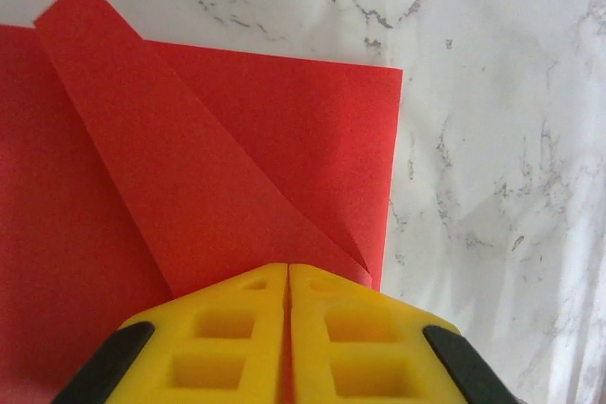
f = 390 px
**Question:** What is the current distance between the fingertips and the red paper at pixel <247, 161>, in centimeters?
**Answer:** 3.4

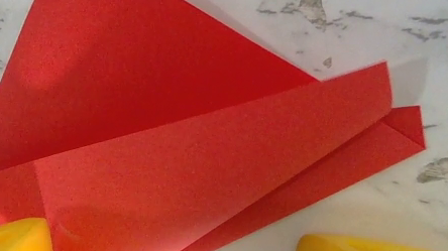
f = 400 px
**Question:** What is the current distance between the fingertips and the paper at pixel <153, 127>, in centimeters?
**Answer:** 2.8

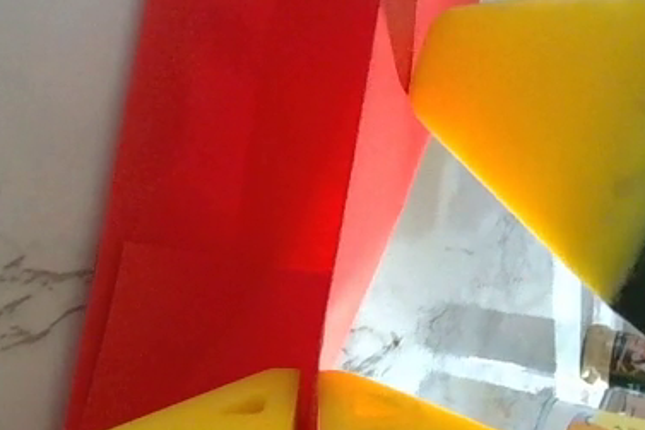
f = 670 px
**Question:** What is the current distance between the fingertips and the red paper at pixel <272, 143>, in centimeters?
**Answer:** 4.1

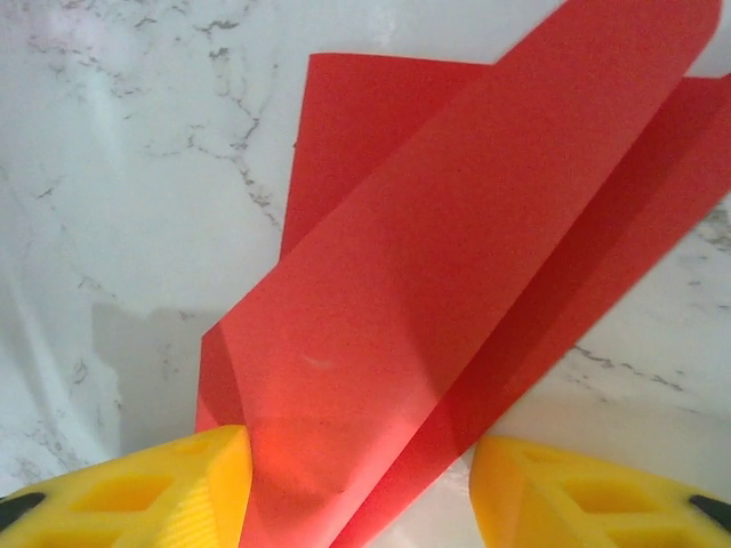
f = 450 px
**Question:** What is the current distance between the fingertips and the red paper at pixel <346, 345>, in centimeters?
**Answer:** 2.3

